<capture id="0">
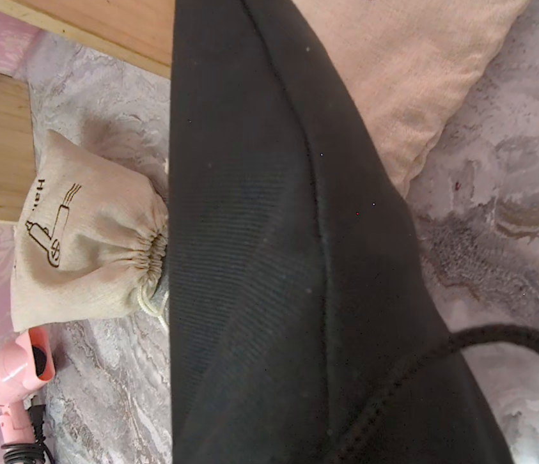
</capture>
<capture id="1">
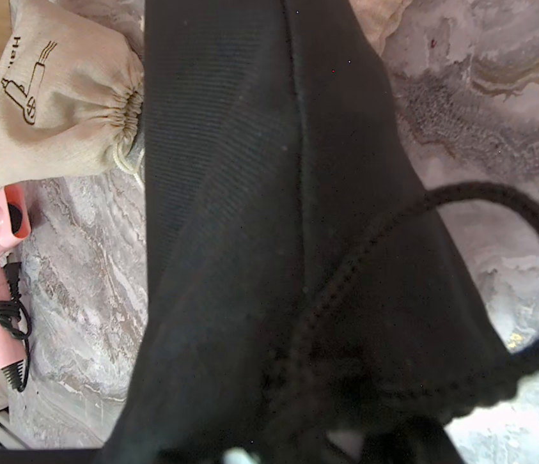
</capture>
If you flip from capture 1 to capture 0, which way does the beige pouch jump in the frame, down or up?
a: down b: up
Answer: a: down
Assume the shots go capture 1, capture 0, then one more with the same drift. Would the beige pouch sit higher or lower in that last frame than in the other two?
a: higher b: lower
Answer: b: lower
